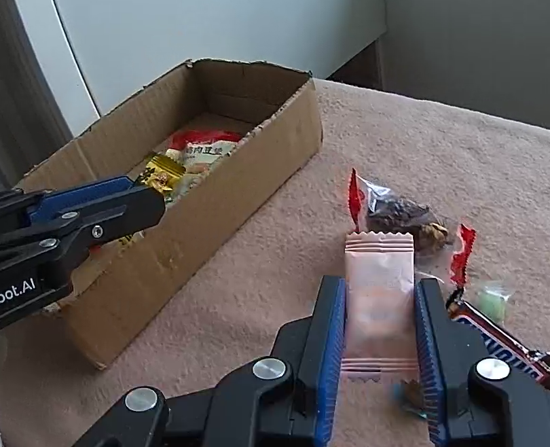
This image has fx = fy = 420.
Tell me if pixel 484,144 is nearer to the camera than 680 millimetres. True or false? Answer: true
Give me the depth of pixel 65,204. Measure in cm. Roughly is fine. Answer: 19 centimetres or so.
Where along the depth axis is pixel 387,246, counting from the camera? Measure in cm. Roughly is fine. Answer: That's 13 centimetres.
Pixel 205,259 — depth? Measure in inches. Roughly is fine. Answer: Maybe 11 inches.
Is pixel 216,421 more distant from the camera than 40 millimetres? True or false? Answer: true
